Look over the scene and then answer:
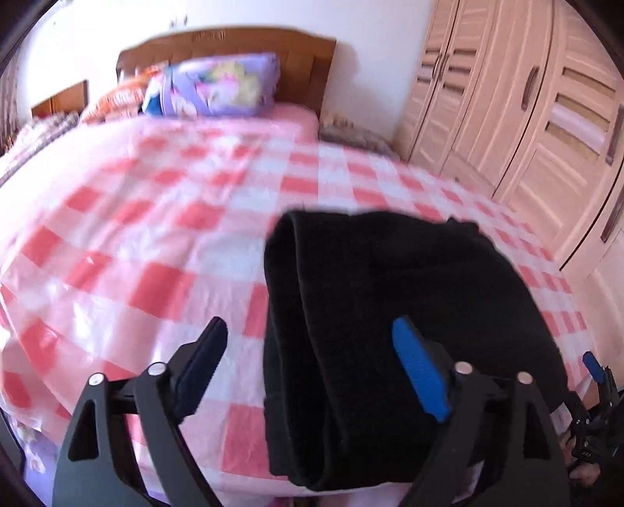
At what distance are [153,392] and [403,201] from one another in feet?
1.383

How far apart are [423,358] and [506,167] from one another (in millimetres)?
910

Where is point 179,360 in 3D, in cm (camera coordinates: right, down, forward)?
(-4.7, 3.7, 7.1)

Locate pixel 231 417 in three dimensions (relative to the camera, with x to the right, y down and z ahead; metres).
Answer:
(-0.056, 0.112, 0.136)

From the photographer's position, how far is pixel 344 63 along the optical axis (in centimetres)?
126.9

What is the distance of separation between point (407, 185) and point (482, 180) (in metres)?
0.581

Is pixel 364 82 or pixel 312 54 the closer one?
pixel 312 54

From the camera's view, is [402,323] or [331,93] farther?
[331,93]

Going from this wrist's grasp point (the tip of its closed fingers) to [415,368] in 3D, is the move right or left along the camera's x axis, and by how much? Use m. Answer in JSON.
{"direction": "right", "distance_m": 0.041}

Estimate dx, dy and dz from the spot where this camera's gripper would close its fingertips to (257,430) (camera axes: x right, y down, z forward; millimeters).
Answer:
(-37, 85, 2)

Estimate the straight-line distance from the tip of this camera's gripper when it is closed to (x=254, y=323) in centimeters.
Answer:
8.1

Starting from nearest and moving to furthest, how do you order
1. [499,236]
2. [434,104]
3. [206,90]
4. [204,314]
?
1. [204,314]
2. [499,236]
3. [206,90]
4. [434,104]

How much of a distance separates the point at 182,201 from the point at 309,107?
1484 millimetres

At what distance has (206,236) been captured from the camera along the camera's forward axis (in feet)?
0.825

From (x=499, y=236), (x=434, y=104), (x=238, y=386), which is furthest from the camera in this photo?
(x=434, y=104)

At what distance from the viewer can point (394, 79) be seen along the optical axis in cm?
131.4

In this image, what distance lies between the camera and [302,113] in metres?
1.201

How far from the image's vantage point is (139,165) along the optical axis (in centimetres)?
33.2

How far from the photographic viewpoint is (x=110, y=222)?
0.236m

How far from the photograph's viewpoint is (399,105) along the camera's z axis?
1.457 metres

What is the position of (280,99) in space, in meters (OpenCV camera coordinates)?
(-0.196, -1.042, 1.326)

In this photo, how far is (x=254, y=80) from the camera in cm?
86.9

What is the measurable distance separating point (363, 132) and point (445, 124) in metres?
0.680

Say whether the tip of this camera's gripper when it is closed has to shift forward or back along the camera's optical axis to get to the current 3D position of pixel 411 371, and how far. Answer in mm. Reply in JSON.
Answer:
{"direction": "back", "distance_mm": 48}

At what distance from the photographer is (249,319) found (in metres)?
0.195

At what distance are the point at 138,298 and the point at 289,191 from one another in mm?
247

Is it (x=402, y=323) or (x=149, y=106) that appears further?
(x=149, y=106)
